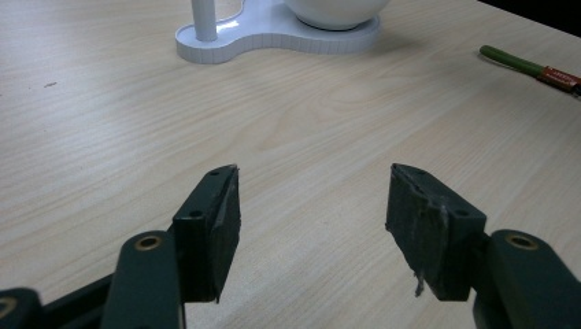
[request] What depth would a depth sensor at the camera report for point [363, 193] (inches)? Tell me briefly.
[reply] Roughly 7 inches.
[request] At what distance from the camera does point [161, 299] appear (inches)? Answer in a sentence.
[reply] That's 2 inches.
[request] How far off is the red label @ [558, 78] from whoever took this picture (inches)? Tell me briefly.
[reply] Looks like 12 inches.
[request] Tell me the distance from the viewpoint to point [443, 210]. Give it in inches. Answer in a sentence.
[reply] It's roughly 3 inches from the lens.
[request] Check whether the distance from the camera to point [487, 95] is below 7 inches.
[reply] Nope
